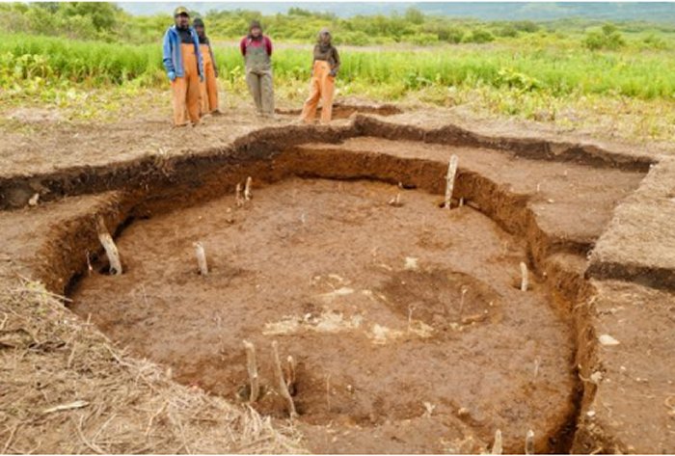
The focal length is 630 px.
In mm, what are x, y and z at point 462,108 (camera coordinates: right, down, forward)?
(2153, -2062, 10844)

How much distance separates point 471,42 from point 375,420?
91.0 feet

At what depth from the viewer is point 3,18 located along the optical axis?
19.2m

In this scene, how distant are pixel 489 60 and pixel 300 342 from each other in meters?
11.5

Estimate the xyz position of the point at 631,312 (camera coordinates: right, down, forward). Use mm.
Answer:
(1995, 577, 4273)

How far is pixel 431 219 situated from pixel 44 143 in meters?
4.65

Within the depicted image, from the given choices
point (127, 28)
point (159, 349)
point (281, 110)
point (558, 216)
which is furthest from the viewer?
point (127, 28)

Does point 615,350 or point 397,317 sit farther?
point 397,317

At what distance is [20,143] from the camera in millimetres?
7402

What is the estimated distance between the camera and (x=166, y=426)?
3021mm

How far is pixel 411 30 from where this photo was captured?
33.2 m

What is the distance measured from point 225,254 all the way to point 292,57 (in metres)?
9.65

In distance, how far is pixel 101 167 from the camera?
256 inches

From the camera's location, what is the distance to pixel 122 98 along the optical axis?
37.6 ft

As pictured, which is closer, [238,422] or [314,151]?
[238,422]

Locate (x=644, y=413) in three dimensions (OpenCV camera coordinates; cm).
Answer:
(164, 99, 335)

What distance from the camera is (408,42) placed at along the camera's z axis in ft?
96.3

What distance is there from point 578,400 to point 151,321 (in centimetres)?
325

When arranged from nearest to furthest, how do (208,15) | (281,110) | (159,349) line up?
(159,349), (281,110), (208,15)

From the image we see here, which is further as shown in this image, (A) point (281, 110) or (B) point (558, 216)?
(A) point (281, 110)

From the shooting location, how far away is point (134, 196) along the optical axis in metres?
6.80

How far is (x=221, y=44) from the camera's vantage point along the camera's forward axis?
24.2m

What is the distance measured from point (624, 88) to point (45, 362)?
12023 mm
